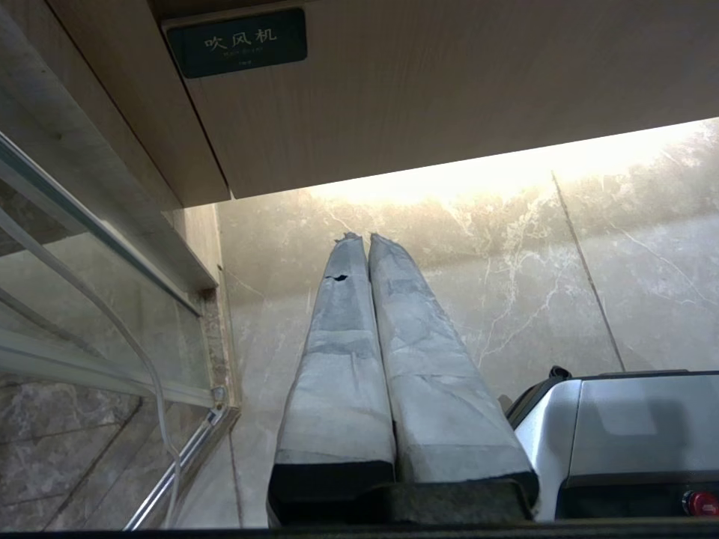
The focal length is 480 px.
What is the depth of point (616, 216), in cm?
79.7
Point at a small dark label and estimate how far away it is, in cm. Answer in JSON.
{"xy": [251, 42], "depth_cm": 32.6}
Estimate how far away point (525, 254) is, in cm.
77.9
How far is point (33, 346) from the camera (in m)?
0.225
